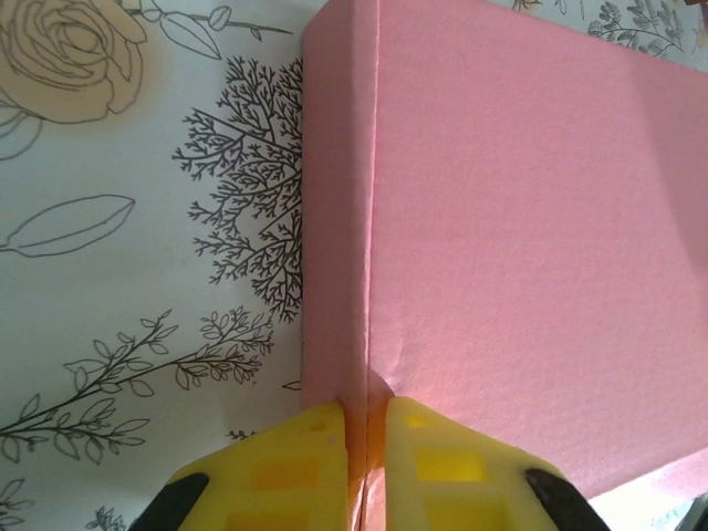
Would you say the end effector should go up or down, in its camera view, to point directly at the flower-printed table cover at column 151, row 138? Up.
In the left-right direction, how far is the pink box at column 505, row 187 from the fingers? 3.8 centimeters right.
What's the forward offset of the pink box from the fingertips along the tool axis? 4.4 centimeters.
